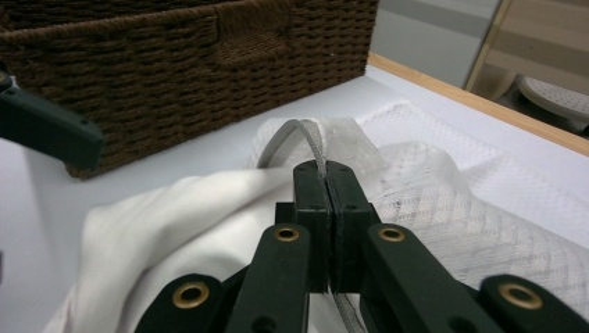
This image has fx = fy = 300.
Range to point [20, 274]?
7.6 inches from the camera.
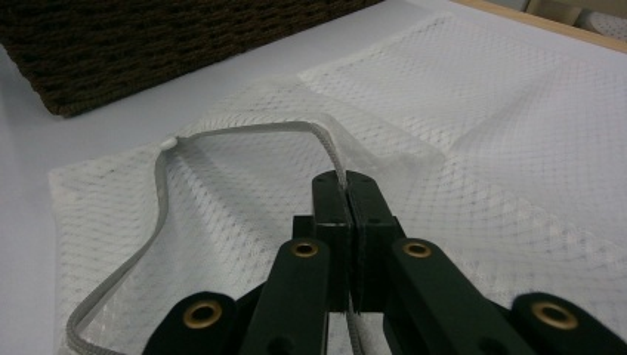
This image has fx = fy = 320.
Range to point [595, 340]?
1.9 inches from the camera.
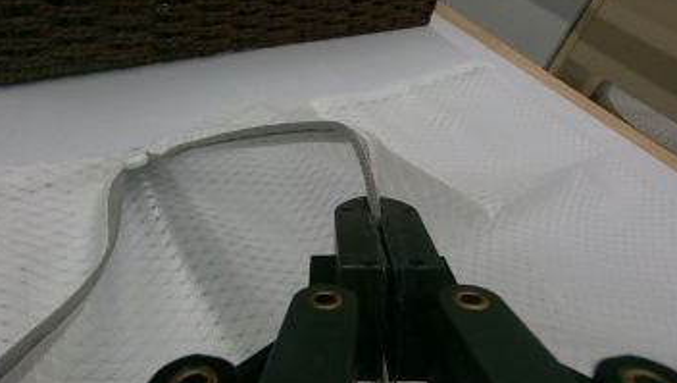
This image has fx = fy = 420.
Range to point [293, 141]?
9.3 inches from the camera.
